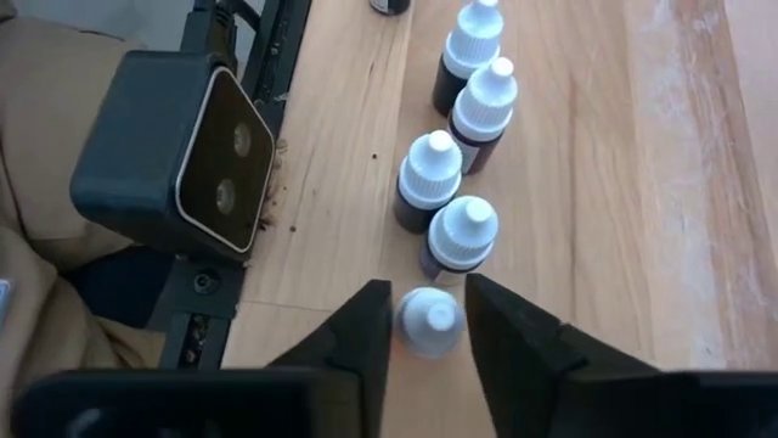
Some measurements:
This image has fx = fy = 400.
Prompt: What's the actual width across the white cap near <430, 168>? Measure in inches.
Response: 0.6 inches.

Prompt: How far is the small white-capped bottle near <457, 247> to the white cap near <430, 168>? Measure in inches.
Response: 0.8 inches.

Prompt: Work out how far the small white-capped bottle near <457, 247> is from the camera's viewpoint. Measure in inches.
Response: 3.9 inches.

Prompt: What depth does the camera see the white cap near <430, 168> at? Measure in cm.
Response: 10.2 centimetres.

